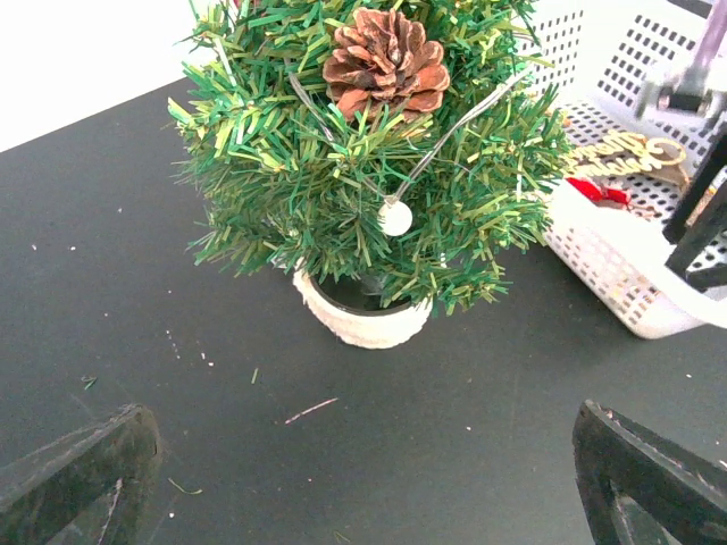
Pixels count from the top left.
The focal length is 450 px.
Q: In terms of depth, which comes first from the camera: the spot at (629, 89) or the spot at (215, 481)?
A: the spot at (215, 481)
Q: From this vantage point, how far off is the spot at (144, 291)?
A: 15.8 inches
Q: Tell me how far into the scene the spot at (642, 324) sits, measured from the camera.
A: 12.6 inches
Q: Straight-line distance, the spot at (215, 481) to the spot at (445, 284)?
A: 8.8 inches
